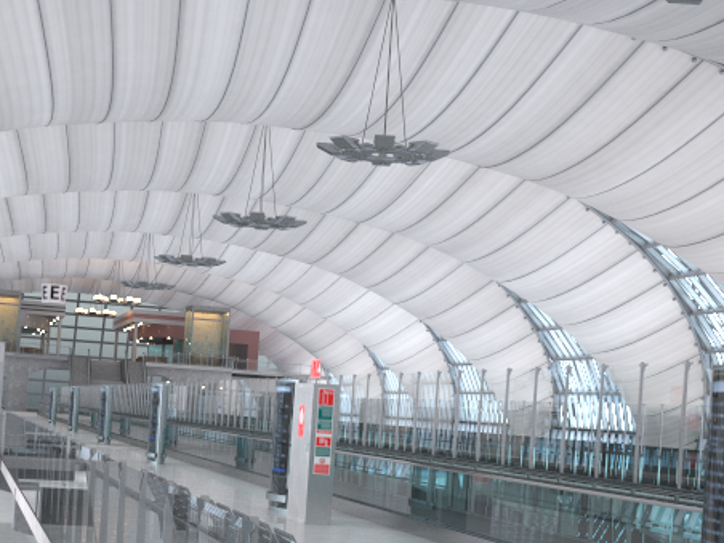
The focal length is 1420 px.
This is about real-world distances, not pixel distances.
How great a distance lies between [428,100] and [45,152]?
21.1 metres

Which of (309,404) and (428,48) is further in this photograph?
(428,48)

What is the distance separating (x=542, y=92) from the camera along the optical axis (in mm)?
48553

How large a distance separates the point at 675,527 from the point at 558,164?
138 feet

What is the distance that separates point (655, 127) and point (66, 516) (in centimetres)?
4029

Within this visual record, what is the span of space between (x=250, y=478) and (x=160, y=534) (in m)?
20.9

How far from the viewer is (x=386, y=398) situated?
24.6 meters

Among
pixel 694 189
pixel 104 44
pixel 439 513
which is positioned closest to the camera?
pixel 439 513

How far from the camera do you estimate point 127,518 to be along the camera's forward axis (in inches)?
309

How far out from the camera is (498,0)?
36.8 metres

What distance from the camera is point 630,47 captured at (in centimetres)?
4660

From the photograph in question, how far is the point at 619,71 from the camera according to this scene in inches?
1871

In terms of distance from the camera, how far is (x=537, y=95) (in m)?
48.7

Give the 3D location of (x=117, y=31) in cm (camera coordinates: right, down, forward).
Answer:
(-751, -733, 4418)

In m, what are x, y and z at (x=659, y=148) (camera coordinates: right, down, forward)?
(10.33, -4.24, 50.60)

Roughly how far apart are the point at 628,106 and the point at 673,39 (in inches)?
430

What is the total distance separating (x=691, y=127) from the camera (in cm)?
4949

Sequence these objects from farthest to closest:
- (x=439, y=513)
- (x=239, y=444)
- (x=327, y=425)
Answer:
(x=239, y=444)
(x=327, y=425)
(x=439, y=513)

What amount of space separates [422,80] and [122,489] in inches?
1610

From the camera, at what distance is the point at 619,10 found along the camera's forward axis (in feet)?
118

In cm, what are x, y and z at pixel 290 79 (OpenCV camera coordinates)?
(-239, -634, 4793)

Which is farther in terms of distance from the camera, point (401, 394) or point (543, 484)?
point (401, 394)

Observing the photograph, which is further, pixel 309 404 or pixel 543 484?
pixel 309 404
